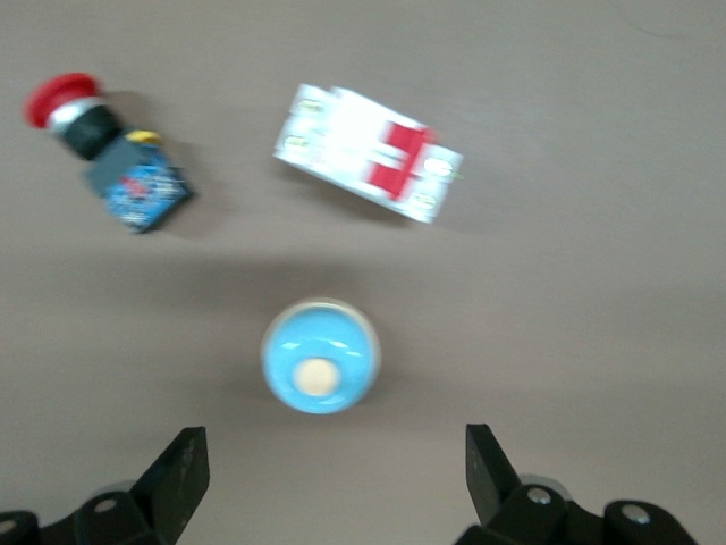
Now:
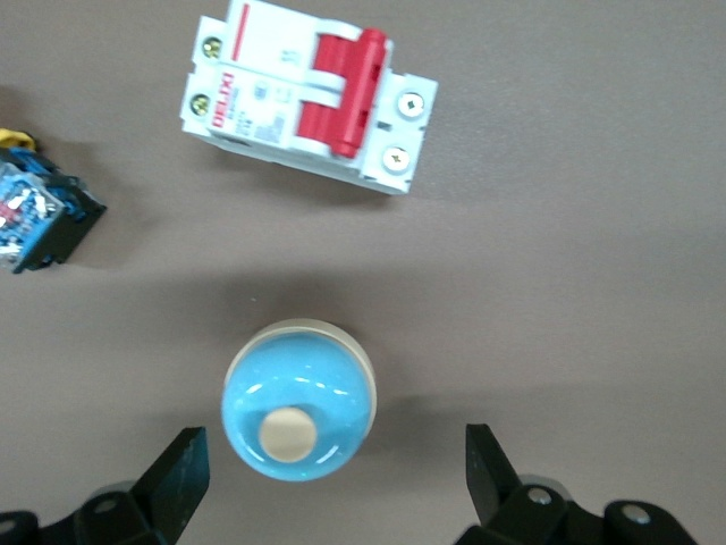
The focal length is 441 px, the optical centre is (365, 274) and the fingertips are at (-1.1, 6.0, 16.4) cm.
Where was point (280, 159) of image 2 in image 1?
[341, 186]
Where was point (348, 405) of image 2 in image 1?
[358, 364]
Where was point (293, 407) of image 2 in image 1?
[320, 359]
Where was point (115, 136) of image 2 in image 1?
[213, 143]
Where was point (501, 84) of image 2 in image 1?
[503, 152]
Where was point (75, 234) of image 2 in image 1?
[177, 211]
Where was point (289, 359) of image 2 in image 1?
[319, 326]
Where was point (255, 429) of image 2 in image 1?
[290, 370]
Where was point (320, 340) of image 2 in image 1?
[342, 315]
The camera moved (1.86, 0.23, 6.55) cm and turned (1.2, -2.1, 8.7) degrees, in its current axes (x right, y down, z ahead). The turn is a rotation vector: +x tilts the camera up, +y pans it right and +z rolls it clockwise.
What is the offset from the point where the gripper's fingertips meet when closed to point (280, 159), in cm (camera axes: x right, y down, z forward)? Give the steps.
Same point in image 1: (341, 186)
Lens distortion: small
Without the rotation = (341, 186) rotated by (-1.2, 2.1, -8.7) degrees = (345, 199)
Disparity in x = 345 - 280 = 65 px
Pixels from centre = 345 - 365 = -20 px
Depth = (focal length * move right - pixels from centre * move ahead) / disparity = (441 * 1.86 - (-20) * 6.55) / 65 = (820.26 - (-131)) / 65 = 951.26 / 65 = 14.6 cm
Right of the camera = (x - centre x) * depth / focal length = (280 - 365) * 14.6 / 441 = -2.8 cm
Down from the camera = (y - centre y) * depth / focal length = (159 - 274) * 14.6 / 441 = -3.8 cm
Offset = (right, down, depth) - fingertips = (-2.8, -3.8, 14.6) - (-1.1, 6.0, 16.4) = (-1.7, -9.8, -1.8) cm
Between the fingers? no
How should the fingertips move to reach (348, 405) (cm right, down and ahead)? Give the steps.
Same point in image 1: (358, 364)
Lens distortion: small
Without the rotation = (358, 364) rotated by (-1.2, 2.1, -8.7) degrees = (389, 372)
Disparity in x = 389 - 348 = 41 px
Pixels from centre = 389 - 365 = 24 px
Depth = (focal length * move right - pixels from centre * move ahead) / disparity = (441 * 1.86 - 24 * 6.55) / 41 = (820.26 - 157.2) / 41 = 663.06 / 41 = 16.2 cm
Right of the camera = (x - centre x) * depth / focal length = (348 - 365) * 16.2 / 441 = -0.6 cm
Down from the camera = (y - centre y) * depth / focal length = (405 - 274) * 16.2 / 441 = 4.8 cm
Offset = (right, down, depth) - fingertips = (-0.6, 4.8, 16.2) - (-1.1, 6.0, 16.4) = (0.5, -1.2, -0.2) cm
Between the fingers? maybe
